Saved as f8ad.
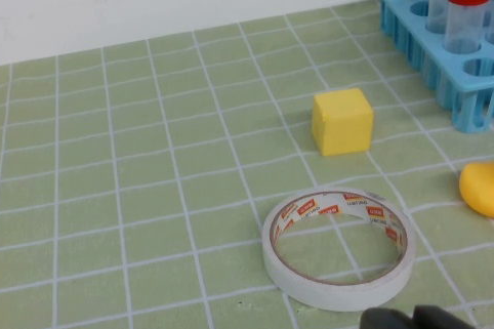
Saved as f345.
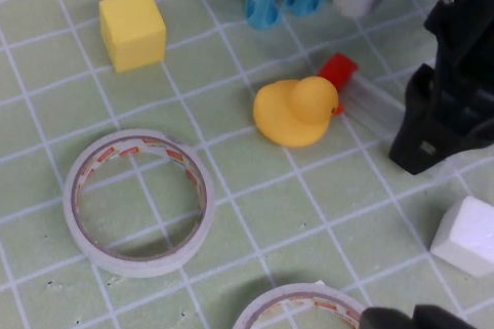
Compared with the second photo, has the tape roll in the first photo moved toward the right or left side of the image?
right

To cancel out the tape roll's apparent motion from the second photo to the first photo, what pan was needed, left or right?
right

